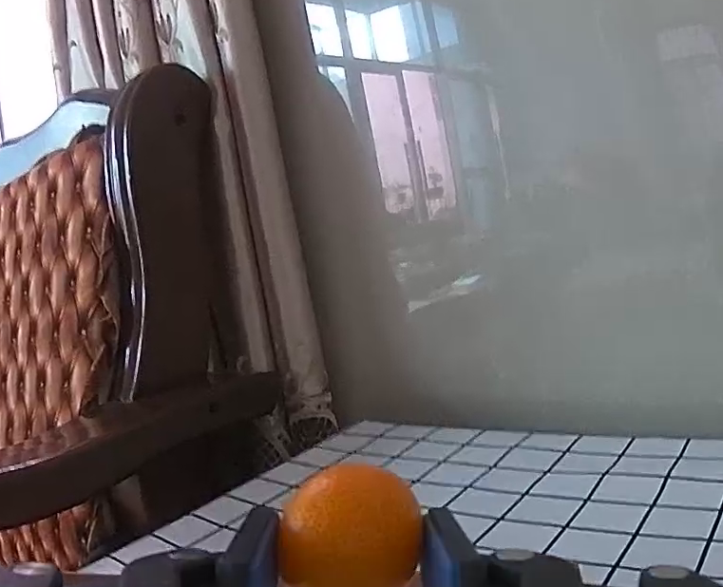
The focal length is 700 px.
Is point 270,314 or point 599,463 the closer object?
point 599,463

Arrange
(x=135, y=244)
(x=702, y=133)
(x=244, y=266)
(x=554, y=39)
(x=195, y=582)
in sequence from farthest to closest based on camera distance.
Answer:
(x=244, y=266), (x=135, y=244), (x=554, y=39), (x=702, y=133), (x=195, y=582)

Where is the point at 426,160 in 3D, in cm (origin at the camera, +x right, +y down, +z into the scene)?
(6.0, -12.5, 65.8)

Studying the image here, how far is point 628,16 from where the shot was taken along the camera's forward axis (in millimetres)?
516

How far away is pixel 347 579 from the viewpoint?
0.120 metres

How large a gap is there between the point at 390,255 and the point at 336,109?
160mm

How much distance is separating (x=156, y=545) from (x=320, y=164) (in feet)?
1.385

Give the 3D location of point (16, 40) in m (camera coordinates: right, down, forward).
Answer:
(-0.700, -0.534, 1.269)

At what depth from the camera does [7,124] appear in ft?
4.393

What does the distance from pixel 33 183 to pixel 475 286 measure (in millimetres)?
524

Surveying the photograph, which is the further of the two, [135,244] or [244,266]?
[244,266]

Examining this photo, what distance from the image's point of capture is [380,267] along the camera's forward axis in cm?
71.1

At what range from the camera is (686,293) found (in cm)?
52.7

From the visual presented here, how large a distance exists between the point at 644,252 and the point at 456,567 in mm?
501

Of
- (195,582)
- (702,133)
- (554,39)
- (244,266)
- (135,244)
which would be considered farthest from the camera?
(244,266)

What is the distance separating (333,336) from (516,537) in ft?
1.263

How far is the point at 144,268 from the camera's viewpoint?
658 mm

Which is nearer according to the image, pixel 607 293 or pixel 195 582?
pixel 195 582

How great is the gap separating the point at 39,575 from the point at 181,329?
620 millimetres

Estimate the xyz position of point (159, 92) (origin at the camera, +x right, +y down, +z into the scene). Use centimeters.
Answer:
(-20.4, -20.7, 68.3)

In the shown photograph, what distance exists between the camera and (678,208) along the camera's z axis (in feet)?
1.706

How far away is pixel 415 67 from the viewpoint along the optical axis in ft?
2.122

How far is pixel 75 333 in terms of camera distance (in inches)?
26.71
